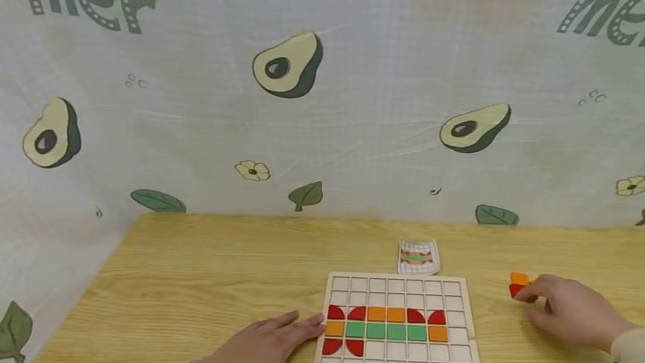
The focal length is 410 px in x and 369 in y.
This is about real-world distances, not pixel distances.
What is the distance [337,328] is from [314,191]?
258 mm

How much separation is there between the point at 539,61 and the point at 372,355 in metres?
0.478

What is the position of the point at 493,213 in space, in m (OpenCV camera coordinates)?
(0.313, 0.066, 0.730)

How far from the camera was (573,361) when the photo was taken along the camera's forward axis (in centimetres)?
53.7

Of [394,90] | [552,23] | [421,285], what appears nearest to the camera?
[552,23]

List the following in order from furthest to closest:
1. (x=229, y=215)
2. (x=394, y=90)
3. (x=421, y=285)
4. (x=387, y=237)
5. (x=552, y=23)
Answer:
(x=229, y=215), (x=387, y=237), (x=421, y=285), (x=394, y=90), (x=552, y=23)

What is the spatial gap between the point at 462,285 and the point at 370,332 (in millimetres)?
174

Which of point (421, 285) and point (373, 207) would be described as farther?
point (373, 207)

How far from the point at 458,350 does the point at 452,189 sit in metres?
0.284

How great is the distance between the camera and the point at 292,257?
2.373 ft

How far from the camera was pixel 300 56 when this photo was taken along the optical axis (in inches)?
20.71

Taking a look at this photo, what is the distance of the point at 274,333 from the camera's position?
0.538 m

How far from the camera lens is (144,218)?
84.8 centimetres

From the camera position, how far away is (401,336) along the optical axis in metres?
0.576

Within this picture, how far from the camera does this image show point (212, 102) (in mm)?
601

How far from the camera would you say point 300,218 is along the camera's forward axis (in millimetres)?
799

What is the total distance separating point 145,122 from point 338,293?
413mm

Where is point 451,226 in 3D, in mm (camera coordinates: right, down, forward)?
(243, 94, 759)

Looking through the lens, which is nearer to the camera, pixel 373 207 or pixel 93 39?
pixel 93 39

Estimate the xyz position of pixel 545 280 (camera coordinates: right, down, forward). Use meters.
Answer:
(0.310, 0.153, 0.544)

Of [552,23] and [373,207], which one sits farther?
[373,207]

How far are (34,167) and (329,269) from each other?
444 mm

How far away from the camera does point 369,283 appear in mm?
658
